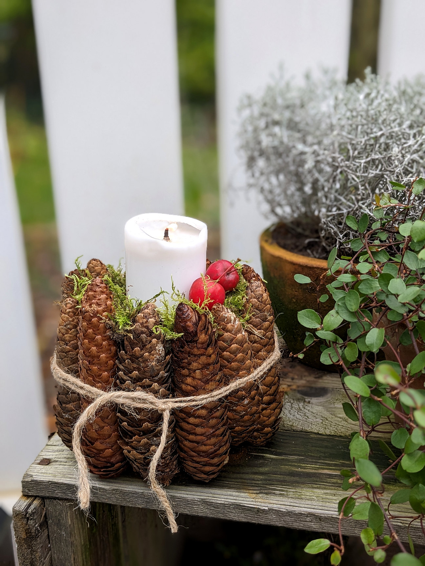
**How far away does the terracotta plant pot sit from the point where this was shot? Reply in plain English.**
The terracotta plant pot sits about 0.628 meters away.

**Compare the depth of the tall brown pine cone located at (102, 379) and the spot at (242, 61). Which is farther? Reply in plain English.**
It would be the spot at (242, 61).

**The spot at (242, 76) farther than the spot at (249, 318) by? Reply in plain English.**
Close to 0.261 meters.

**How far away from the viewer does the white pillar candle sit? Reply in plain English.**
The camera is 0.519 meters from the white pillar candle.

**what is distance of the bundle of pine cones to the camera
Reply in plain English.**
The camera is 0.511 meters from the bundle of pine cones.

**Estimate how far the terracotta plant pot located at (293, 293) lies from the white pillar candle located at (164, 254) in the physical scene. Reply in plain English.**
approx 0.153 meters

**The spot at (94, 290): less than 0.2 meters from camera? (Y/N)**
N.

